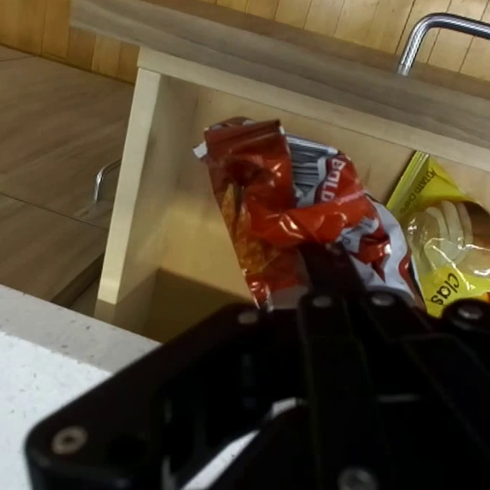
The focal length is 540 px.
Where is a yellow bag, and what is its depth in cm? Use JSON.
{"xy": [483, 260], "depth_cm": 32.5}
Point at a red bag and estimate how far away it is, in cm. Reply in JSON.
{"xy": [304, 209], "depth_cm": 16.8}
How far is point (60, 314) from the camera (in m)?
0.297
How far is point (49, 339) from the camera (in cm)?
27.7
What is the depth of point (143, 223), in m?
0.347
